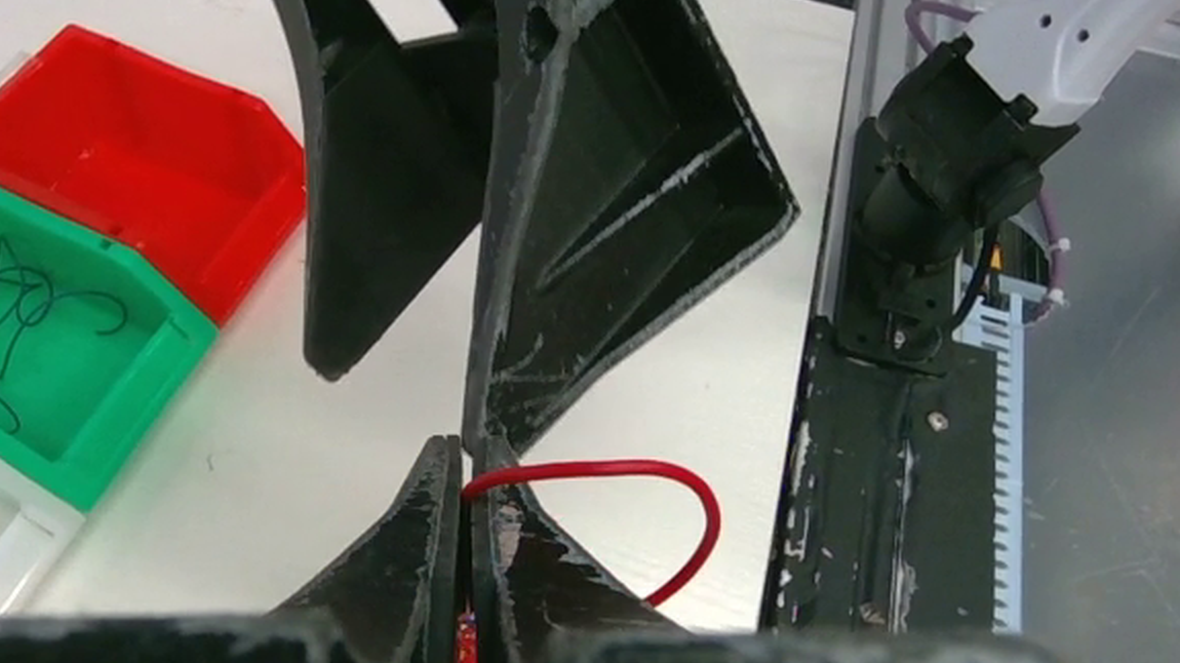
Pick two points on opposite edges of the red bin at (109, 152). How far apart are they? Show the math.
Physical size ≈ 18.4 cm
Edge pixels: (12, 76), (286, 238)
Apparent size = √((286 - 12)² + (238 - 76)²) = 318 px
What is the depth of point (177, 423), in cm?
50.0
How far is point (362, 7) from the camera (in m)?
0.227
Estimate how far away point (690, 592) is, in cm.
47.0
